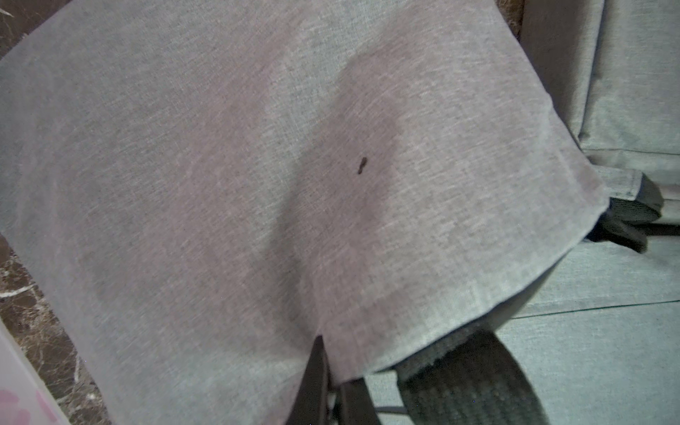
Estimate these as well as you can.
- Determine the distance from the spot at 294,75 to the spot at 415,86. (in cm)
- 6.0 cm.
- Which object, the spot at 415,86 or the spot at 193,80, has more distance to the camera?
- The spot at 193,80.
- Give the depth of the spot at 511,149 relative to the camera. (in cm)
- 8.3 cm.
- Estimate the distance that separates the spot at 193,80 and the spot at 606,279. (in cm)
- 34.7 cm.
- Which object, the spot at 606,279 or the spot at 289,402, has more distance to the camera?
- The spot at 606,279.
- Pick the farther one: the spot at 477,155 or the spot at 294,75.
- The spot at 294,75.
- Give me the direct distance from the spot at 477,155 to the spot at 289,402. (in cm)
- 15.3 cm.
